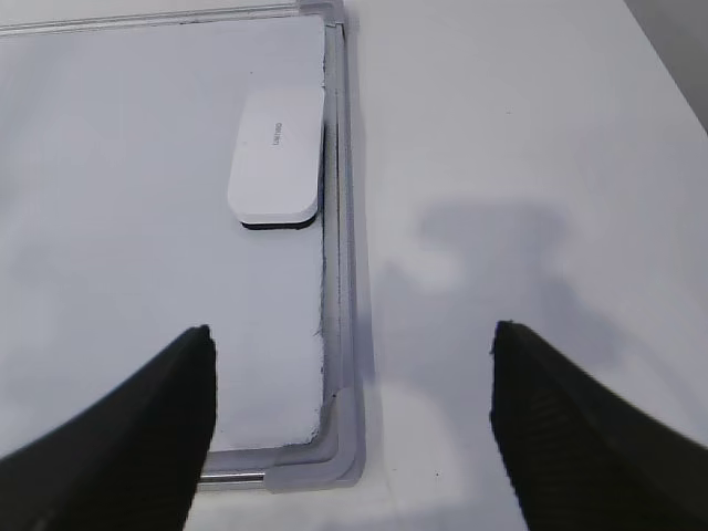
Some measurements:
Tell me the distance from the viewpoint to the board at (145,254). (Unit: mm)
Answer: 367 mm
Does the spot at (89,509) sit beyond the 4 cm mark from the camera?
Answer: yes
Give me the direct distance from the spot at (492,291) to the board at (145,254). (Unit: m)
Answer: 0.231 m
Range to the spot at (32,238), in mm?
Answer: 381 mm
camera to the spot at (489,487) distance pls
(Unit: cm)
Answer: 27.7 cm
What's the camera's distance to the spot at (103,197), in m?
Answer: 0.401 m
